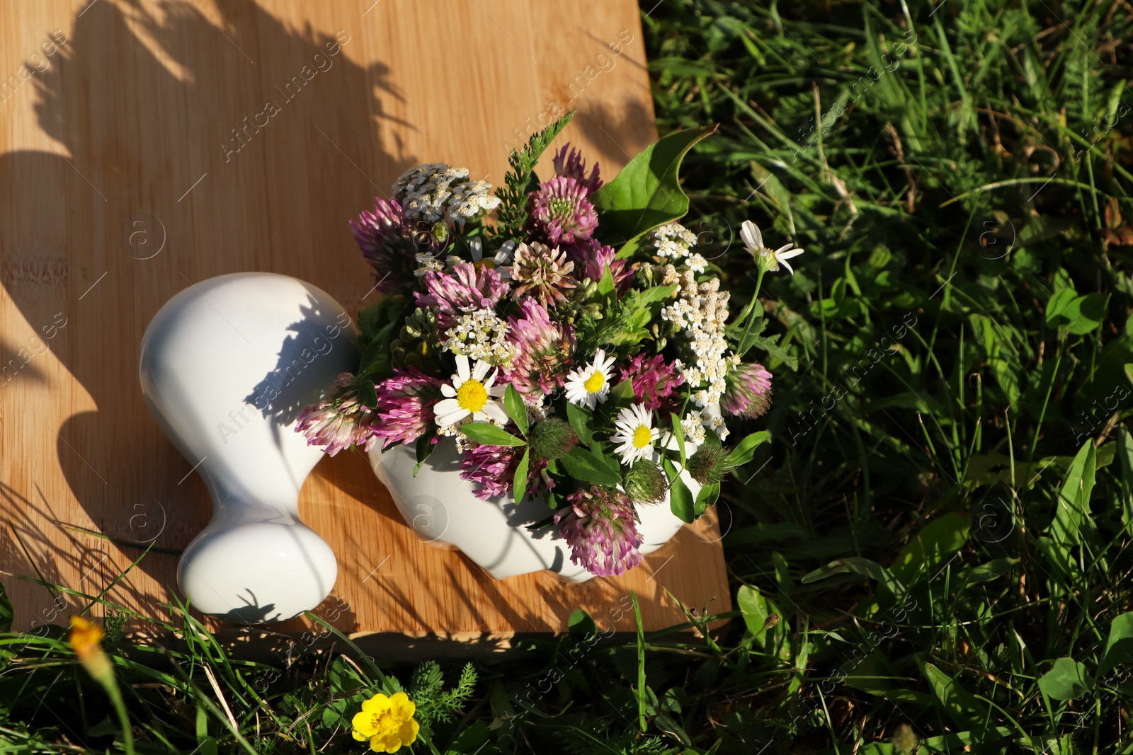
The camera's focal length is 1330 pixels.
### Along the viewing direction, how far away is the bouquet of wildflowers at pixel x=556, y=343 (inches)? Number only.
17.6

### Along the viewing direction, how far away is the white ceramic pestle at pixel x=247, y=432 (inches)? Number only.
19.9

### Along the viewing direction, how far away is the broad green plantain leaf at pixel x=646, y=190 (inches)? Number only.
19.6

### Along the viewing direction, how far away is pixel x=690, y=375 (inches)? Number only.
17.7

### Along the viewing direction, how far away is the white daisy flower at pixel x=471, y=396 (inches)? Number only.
17.5

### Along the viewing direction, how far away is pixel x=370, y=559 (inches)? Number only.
22.2

